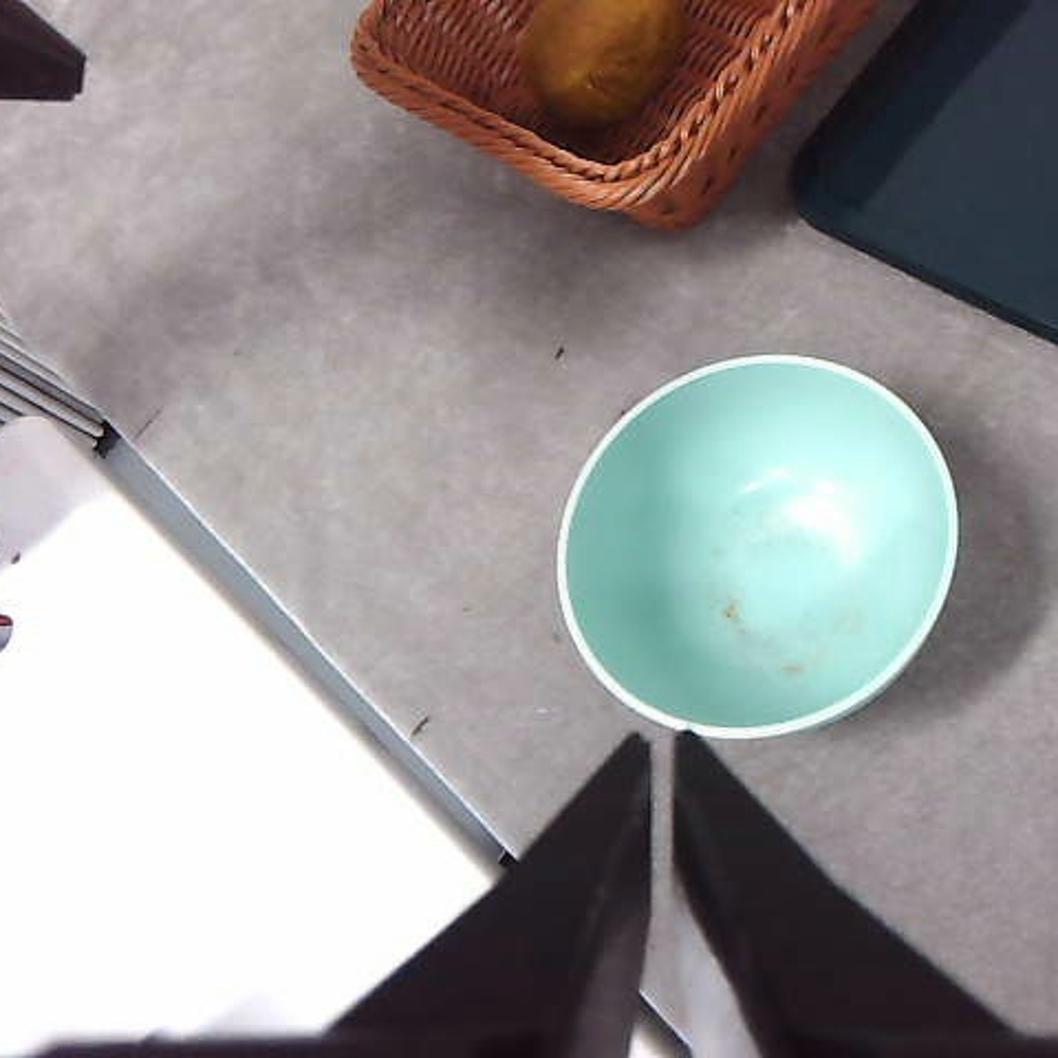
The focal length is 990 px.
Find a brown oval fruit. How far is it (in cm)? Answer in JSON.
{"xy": [602, 49], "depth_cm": 39.7}
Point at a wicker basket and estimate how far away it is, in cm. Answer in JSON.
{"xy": [684, 133], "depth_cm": 34.9}
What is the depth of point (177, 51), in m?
0.58
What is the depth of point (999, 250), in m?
0.36
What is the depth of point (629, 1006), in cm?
10.2
